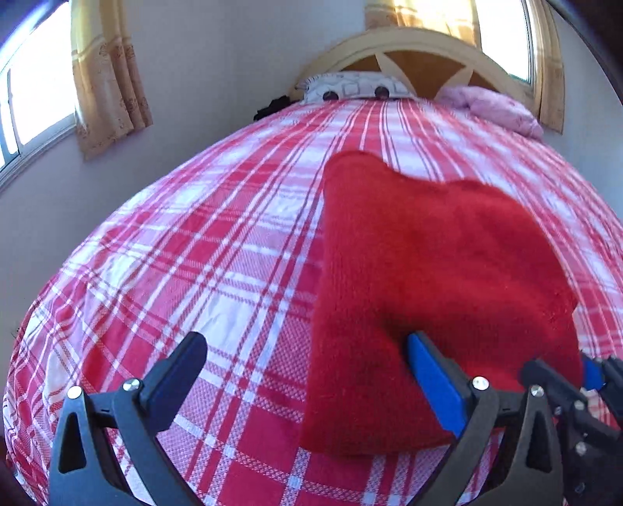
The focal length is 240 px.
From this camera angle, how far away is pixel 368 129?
0.52 meters

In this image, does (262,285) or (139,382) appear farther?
(262,285)

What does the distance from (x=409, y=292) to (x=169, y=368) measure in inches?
4.56

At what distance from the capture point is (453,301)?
0.11 meters

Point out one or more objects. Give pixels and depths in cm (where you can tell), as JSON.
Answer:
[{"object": "red-and-white plaid bedspread", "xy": [217, 248], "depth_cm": 23.4}, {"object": "pink pillow", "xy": [495, 108]}, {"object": "patterned pillow", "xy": [349, 88], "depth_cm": 94.0}, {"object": "small red knitted garment", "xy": [428, 280], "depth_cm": 12.2}]

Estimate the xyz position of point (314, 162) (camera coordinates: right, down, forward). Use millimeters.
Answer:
(16, -172, 371)

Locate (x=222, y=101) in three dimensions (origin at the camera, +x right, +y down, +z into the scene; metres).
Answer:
(-0.612, -1.219, 1.385)

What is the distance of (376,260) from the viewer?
0.13 metres

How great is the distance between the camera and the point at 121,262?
0.766 feet

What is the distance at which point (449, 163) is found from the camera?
0.33 meters

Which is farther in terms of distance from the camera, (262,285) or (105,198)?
(105,198)

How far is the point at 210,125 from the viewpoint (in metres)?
1.37

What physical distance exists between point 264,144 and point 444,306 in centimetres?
48.7

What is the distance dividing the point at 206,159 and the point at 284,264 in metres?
0.39

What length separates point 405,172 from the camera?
12.30 inches

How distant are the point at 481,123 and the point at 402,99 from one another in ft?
1.57

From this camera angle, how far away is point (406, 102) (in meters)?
0.90
